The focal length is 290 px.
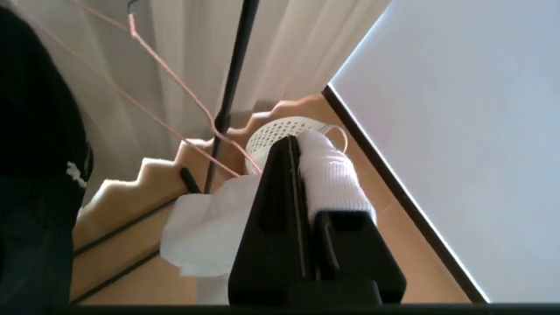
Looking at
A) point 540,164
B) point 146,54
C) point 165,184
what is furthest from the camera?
point 165,184

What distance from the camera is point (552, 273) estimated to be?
110.7cm

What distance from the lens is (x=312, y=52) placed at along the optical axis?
122.5 cm

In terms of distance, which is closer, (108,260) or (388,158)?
(108,260)

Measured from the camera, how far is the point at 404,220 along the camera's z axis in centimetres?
154.6

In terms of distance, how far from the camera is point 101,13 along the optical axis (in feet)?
1.981

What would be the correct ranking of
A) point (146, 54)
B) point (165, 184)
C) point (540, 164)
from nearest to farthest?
point (146, 54) → point (540, 164) → point (165, 184)

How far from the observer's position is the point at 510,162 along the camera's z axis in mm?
1068

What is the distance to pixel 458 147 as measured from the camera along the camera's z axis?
1.210 meters

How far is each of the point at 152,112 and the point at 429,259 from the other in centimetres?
150.5

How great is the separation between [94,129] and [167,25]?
425 millimetres

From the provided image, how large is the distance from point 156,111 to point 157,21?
39.7cm

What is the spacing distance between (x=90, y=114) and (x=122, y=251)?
647mm

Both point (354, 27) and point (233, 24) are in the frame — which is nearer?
point (233, 24)

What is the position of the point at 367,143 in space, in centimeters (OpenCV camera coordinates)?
(51.3, -7.9, 162.4)

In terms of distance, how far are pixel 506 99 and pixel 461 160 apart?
0.316 metres

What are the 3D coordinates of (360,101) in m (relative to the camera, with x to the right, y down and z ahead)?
(0.446, -0.302, 1.532)

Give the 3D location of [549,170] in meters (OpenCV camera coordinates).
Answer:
(0.950, 0.047, 0.984)

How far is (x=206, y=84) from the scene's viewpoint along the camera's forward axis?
1049 millimetres

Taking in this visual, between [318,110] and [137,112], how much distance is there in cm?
105.7

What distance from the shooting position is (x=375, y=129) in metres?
1.533

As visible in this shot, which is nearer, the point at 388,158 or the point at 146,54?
the point at 146,54

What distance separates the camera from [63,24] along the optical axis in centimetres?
56.7
